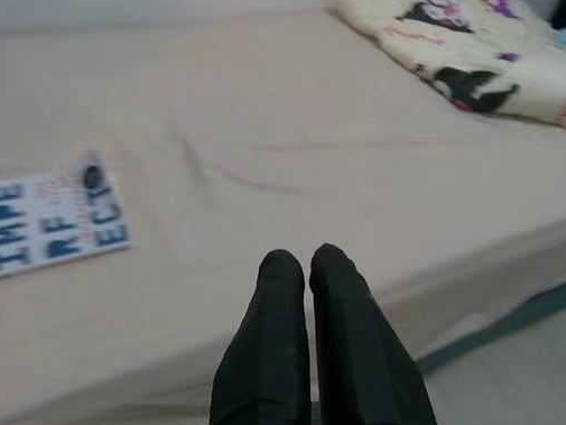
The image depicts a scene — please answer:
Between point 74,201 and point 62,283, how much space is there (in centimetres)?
13.5

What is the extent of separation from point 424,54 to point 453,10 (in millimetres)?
306

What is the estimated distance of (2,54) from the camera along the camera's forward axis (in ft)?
2.98

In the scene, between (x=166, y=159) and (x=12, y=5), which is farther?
(x=12, y=5)

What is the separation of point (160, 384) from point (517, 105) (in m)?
0.82

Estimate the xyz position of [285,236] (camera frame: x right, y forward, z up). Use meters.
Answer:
(0.003, 0.639, -0.033)

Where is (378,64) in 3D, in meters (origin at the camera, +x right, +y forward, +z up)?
(0.214, 1.033, 0.335)

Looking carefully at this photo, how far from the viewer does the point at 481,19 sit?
3.984 feet

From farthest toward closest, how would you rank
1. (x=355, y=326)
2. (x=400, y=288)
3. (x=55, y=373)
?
(x=400, y=288), (x=55, y=373), (x=355, y=326)

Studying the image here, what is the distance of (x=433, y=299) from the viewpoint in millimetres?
652

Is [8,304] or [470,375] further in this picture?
[470,375]

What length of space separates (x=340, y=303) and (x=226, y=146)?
708 mm

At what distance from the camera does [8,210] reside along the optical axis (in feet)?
1.96

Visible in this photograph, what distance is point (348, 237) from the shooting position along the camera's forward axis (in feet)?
2.14

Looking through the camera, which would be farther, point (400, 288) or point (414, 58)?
point (414, 58)

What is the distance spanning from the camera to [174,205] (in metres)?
0.66

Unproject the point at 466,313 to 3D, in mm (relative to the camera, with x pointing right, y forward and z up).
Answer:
(292, 731, -161)

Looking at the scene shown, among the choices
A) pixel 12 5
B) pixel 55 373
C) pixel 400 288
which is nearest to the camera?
pixel 55 373

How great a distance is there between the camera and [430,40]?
1084 millimetres

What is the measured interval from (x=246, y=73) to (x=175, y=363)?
24.92 inches

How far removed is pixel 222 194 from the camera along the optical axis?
26.92 inches

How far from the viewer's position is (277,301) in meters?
0.08

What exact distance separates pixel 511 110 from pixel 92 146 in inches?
31.15
